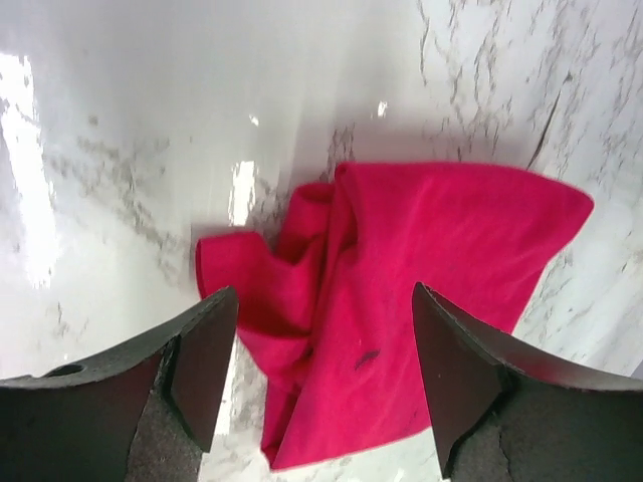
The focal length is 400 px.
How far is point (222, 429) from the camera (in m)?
0.274
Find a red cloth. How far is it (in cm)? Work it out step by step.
Position in the image: (469, 230)
Edges: (249, 349), (586, 217)
Size in the image = √((586 - 249)² + (349 - 217)²) = 362 px
Real size ≈ 20.9 cm
Depth = focal length × real size / size in the image = 400 × 20.9 / 362 = 23.1 cm
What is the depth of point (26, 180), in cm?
14.9
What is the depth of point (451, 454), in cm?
10.0
